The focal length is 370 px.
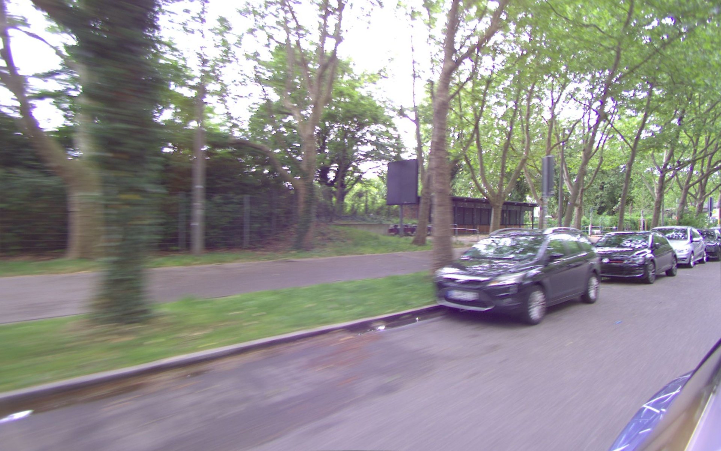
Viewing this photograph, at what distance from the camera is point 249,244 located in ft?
52.3

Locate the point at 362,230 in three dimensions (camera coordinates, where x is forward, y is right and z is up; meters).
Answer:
(22.34, 0.41, -0.53)

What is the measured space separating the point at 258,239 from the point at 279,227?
2175mm

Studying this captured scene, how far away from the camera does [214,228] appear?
14742 mm

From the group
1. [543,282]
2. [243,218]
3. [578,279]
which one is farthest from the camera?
[243,218]

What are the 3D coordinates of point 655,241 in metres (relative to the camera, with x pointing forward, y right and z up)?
(10.90, 8.78, -0.56)

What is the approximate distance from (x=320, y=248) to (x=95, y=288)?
10.9m

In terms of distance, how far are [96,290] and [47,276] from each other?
16.9 ft

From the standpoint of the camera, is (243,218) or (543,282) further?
(243,218)

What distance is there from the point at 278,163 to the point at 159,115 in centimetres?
971

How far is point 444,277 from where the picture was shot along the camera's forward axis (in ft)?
21.8

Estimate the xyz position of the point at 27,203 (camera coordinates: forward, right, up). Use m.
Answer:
(11.10, -9.78, 0.49)

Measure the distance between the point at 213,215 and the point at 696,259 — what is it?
19027 mm

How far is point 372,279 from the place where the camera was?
9436mm

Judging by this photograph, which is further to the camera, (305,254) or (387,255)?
(387,255)

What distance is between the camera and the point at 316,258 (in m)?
13.2

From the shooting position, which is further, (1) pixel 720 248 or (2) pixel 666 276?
(1) pixel 720 248

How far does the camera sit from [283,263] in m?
11.8

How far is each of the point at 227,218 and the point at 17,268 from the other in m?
6.77

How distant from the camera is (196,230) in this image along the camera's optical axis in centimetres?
1248

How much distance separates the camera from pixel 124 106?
4608 millimetres

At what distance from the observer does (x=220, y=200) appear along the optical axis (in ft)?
56.6

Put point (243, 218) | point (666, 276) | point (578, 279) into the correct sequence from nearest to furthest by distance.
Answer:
point (578, 279) → point (666, 276) → point (243, 218)
